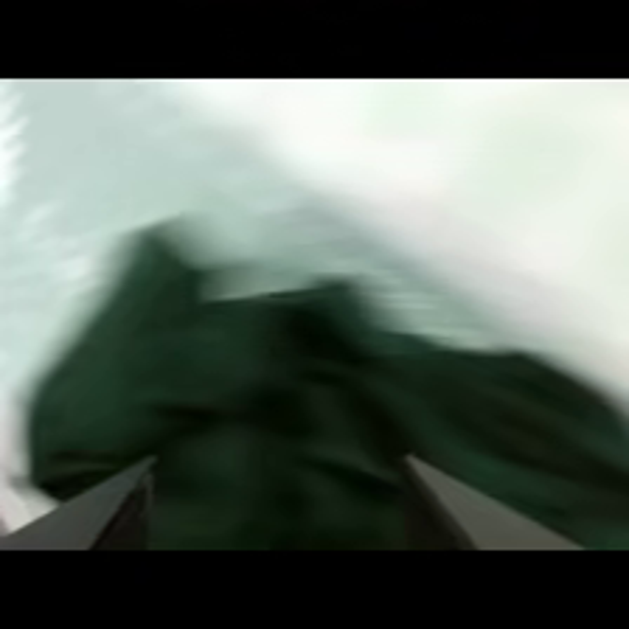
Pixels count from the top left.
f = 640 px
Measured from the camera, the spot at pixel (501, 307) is 305 mm away.
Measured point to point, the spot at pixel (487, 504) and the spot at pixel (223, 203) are 288 mm apart.
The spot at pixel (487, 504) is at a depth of 157 mm.
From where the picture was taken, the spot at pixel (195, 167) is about 412 mm away.
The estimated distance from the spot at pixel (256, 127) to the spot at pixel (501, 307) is 179 mm.
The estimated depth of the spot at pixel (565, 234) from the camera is 283 mm.
